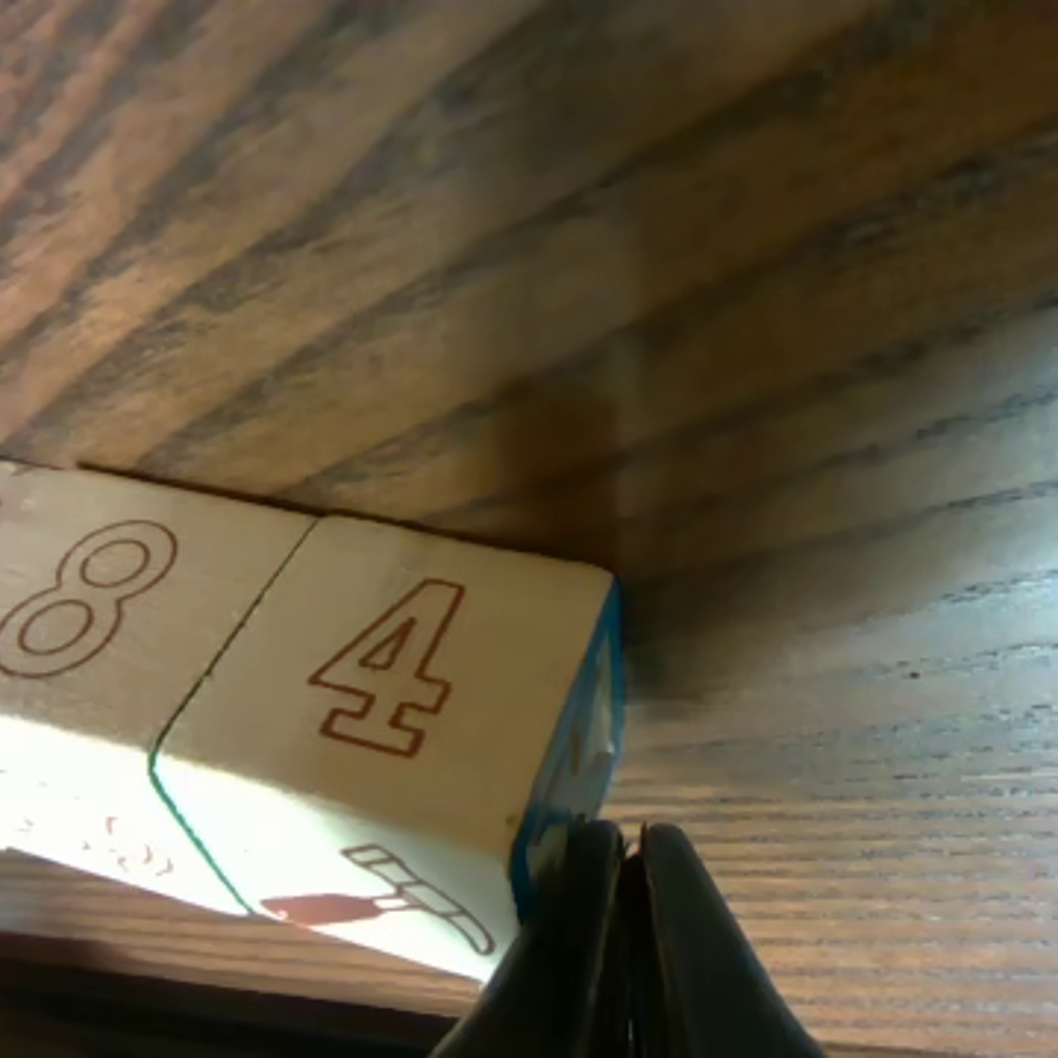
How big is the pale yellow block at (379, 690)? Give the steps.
Real size ~ 3.9 cm
Endpoints: (314, 927), (422, 536)
Apparent size = sqrt((422 - 314)**2 + (927 - 536)**2) = 406 px
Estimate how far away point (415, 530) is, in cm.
9.3
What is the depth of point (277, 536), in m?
0.09
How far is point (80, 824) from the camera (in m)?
0.09
